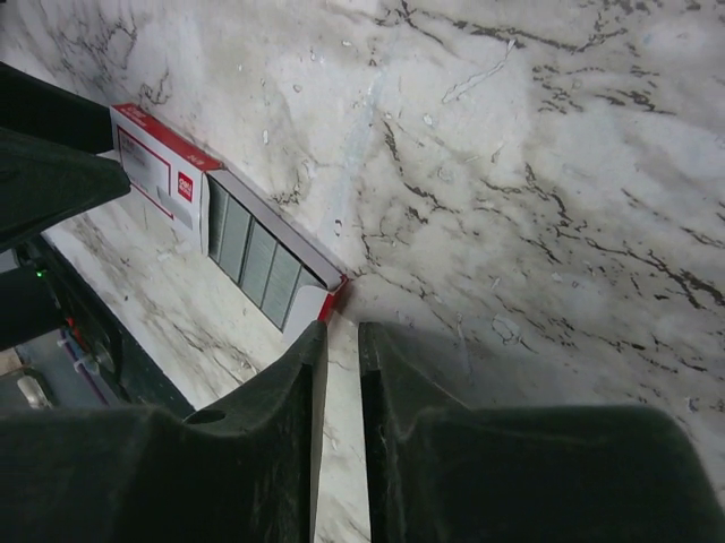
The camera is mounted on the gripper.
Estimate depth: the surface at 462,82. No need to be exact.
around 10cm
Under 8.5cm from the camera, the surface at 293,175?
no
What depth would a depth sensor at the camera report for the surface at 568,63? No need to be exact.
around 9cm
